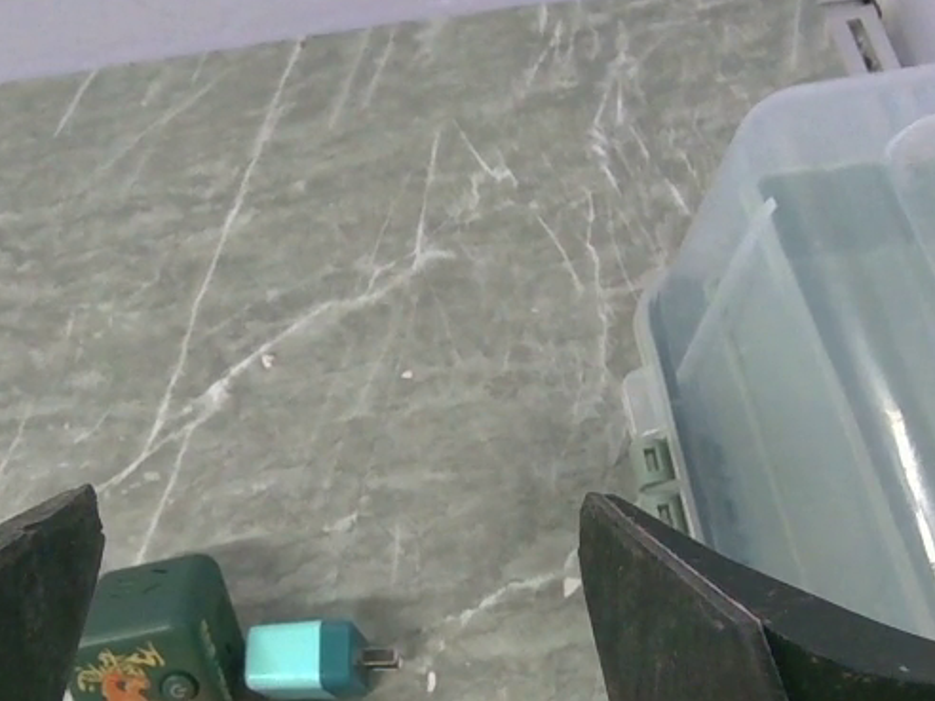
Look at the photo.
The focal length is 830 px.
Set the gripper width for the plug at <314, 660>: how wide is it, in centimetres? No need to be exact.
3 centimetres
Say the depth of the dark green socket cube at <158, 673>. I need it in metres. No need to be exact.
0.31 metres
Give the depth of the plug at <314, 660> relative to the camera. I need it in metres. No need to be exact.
0.33 metres
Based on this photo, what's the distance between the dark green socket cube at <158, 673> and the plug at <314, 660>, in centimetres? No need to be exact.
6 centimetres
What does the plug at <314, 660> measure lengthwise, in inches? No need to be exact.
3 inches
